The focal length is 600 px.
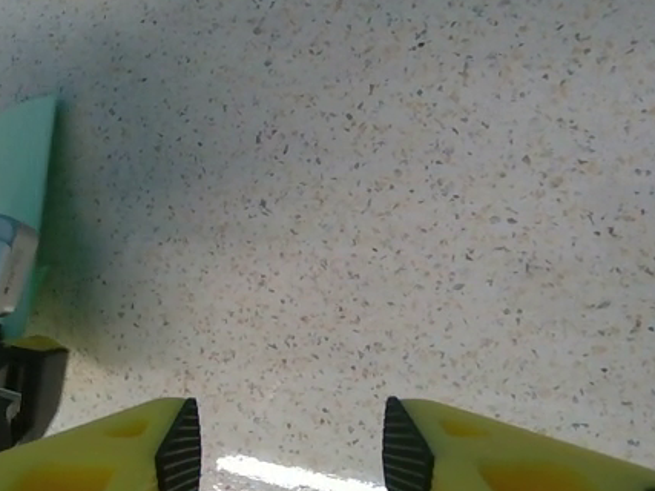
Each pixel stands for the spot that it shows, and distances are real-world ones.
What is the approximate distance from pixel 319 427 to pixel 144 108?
0.19 m

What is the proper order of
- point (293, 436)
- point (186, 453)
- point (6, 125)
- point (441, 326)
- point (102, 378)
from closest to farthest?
point (186, 453) < point (441, 326) < point (293, 436) < point (102, 378) < point (6, 125)

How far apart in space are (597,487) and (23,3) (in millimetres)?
400

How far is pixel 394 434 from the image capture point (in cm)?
8.9

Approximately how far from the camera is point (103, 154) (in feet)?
1.08

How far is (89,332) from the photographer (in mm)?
341

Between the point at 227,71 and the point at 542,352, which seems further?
the point at 227,71

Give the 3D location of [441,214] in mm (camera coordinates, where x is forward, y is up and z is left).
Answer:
(254, 14, -47)

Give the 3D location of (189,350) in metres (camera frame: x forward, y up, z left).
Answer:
(0.312, -0.054, 0.072)

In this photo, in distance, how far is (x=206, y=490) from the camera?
31.2 cm

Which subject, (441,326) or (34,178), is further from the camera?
(34,178)

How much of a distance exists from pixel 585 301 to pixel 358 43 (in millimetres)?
142

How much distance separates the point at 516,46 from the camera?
0.24 metres

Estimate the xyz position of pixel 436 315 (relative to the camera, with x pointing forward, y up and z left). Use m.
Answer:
(0.258, -0.029, -0.045)

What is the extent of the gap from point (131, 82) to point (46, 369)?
156mm

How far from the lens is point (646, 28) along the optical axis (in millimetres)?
219

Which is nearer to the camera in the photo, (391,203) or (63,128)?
(391,203)

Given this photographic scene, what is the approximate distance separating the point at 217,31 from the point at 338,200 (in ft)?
0.36

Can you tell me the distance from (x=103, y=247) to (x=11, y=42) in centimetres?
15.1

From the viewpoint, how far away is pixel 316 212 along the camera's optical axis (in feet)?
0.91

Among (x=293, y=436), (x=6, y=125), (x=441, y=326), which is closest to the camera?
(x=441, y=326)

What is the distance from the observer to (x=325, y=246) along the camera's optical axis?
0.907 feet

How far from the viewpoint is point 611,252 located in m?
0.23
